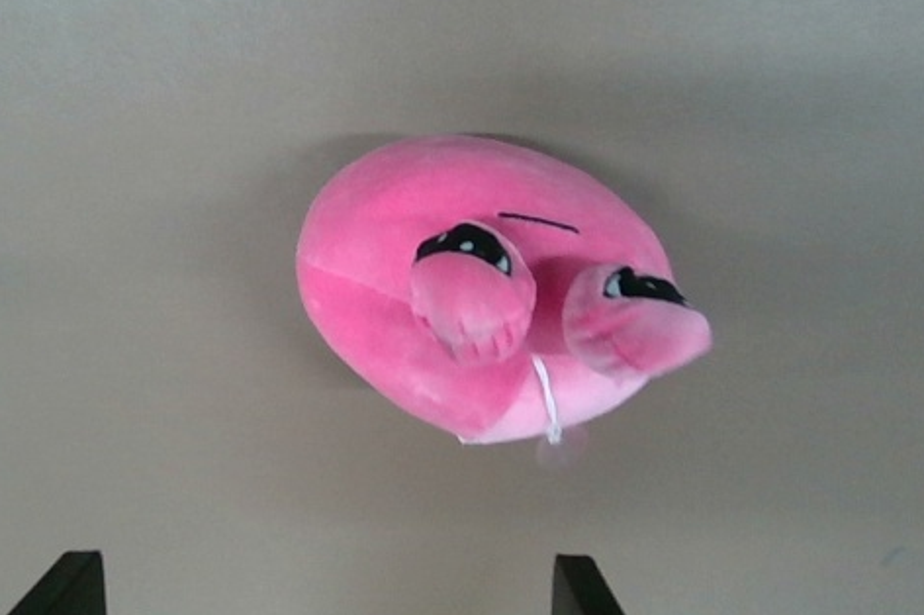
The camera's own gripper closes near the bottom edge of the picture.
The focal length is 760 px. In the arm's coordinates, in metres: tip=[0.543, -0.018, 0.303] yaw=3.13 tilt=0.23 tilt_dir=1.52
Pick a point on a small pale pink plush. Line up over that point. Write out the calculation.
Small pale pink plush: pixel (476, 275)
Where the gripper would land: (355, 319)
Offset right in the image ≈ 0.045 m
Offset up in the image ≈ 0.041 m
Image right, in the arm's axes = (cos(yaw), sin(yaw)) = (cos(3.13), sin(3.13)) = (-1.000, 0.012)
Image up, in the arm's axes = (-sin(yaw), cos(yaw)) = (-0.012, -1.000)
Move = offset right * image right + offset up * image up = 0.045 * (-1.000, 0.012) + 0.041 * (-0.012, -1.000) = (-0.045, -0.040) m
New position = tip + move = (0.543, -0.018) + (-0.045, -0.040) = (0.498, -0.058) m
Length of the move = sqrt((-0.045)^2 + (-0.040)^2) = 0.060 m
Lined up before the move (within 0.02 m)? 0.060 >= 0.02, so no
